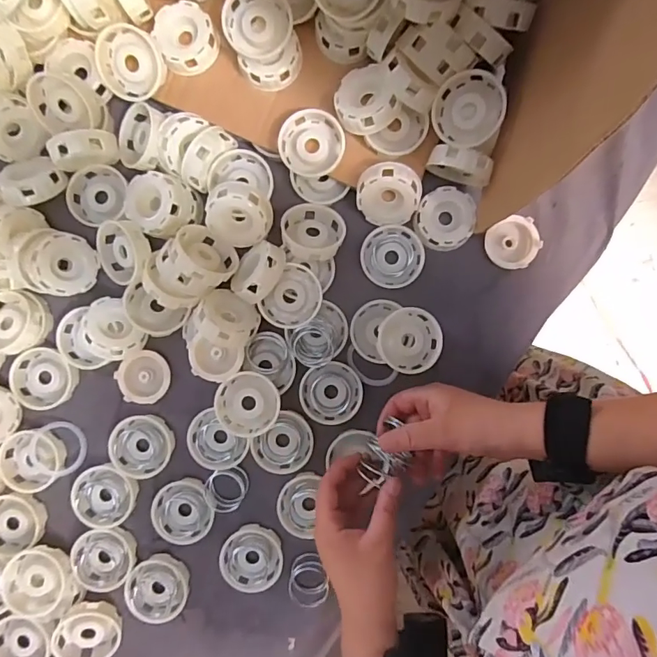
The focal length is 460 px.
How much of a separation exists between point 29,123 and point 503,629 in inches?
22.23

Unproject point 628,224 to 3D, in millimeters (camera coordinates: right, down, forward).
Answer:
(623, -215, 953)

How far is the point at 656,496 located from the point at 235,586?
37.5cm

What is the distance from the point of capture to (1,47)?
1.416 ft

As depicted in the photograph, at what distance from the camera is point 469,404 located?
352 mm

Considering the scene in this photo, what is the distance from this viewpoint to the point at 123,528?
461 mm

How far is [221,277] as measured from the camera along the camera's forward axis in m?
0.43

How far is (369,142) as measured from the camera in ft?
1.43

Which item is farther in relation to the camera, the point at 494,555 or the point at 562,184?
the point at 562,184

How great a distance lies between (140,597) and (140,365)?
0.23 metres

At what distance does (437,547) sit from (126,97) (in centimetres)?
57.6

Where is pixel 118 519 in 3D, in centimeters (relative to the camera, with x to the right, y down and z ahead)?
(-21.0, 19.1, 45.8)

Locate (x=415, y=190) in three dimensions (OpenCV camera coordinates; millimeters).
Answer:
(80, -127, 422)

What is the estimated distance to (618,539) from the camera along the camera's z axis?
0.762 ft

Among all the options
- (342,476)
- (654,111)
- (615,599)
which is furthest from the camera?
(654,111)

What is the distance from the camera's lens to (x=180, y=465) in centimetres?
46.1

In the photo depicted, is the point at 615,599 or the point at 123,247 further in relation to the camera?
the point at 123,247

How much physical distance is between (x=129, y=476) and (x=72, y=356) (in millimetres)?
134

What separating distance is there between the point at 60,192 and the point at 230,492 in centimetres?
34.6

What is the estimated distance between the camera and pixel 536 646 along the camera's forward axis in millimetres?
229

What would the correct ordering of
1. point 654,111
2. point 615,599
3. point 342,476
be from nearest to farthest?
point 615,599 < point 342,476 < point 654,111

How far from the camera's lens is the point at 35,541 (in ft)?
1.49

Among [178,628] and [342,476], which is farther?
[178,628]
